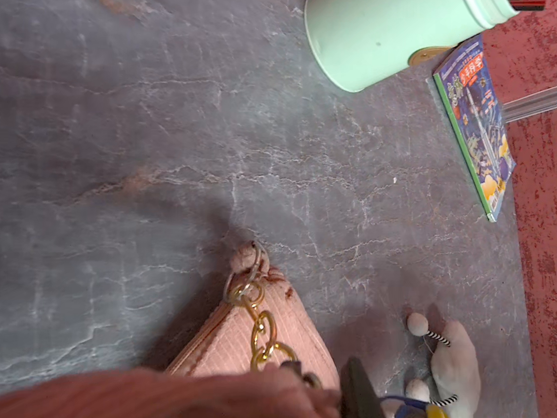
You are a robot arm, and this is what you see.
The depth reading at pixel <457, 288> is 0.43m.
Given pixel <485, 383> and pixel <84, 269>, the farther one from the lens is pixel <485, 383>.
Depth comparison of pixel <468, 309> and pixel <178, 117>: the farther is pixel <468, 309>.
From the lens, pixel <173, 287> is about 0.21m away.
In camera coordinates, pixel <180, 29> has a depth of 0.23m.
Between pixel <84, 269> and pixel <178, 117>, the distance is 0.10m.
